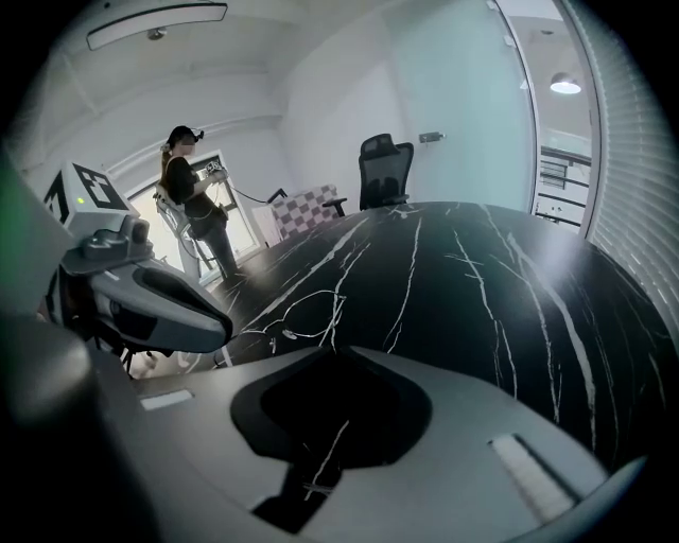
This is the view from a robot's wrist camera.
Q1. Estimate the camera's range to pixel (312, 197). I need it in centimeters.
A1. 130.9cm

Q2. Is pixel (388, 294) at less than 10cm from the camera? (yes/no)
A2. No

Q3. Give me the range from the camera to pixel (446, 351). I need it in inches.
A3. 4.2in

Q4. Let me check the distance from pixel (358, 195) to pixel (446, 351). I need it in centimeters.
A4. 202.4cm

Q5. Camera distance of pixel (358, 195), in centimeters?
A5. 187.6cm

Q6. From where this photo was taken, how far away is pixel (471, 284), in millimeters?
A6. 153mm

